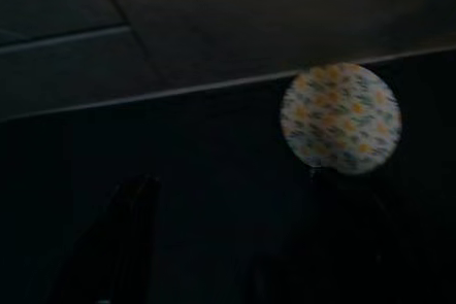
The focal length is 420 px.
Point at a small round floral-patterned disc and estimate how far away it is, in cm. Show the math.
Location: (342, 125)
Endpoints: (283, 105), (400, 129)
Apparent size = √((400 − 283)² + (129 − 105)²) = 119 px
True size ≈ 19.3 cm
Depth = focal length × true size ÷ apparent size = 420 × 19.3 ÷ 119 = 68.1 cm
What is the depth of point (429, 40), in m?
0.584
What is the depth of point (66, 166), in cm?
71.7
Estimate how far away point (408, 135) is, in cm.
68.0
